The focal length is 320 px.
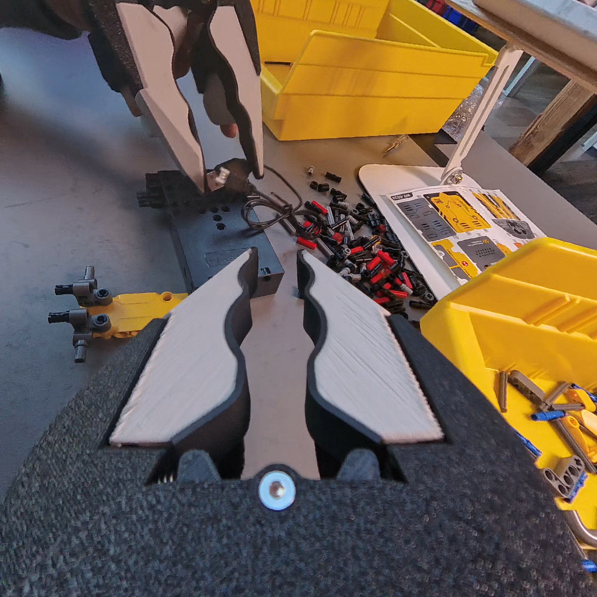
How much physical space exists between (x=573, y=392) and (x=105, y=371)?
0.963ft

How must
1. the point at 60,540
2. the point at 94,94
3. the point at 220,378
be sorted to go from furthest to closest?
the point at 94,94
the point at 220,378
the point at 60,540

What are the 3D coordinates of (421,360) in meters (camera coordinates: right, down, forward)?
(0.031, 0.015, 0.084)

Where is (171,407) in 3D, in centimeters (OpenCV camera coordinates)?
(-2.8, 2.3, 6.9)

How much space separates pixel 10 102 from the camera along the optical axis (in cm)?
24.1

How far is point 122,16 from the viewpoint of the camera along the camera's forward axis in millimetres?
154

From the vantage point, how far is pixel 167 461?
0.061 metres

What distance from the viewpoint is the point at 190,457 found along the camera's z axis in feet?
0.195

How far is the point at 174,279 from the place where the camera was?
0.654 feet

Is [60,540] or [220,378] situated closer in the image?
[60,540]

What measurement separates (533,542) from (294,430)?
129 millimetres

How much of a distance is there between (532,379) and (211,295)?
247mm

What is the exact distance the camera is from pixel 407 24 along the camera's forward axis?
0.448 metres

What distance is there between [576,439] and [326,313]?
0.221 m

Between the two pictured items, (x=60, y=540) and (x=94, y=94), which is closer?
(x=60, y=540)

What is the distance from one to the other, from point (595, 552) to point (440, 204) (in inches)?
10.51

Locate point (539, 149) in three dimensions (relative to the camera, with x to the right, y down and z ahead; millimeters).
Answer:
(1536, -967, 2117)

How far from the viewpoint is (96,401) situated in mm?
68

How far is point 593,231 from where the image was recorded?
1.377 feet

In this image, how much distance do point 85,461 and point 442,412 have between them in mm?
72

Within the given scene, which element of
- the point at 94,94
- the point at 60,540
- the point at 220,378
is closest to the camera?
the point at 60,540

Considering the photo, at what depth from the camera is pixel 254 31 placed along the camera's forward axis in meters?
0.200
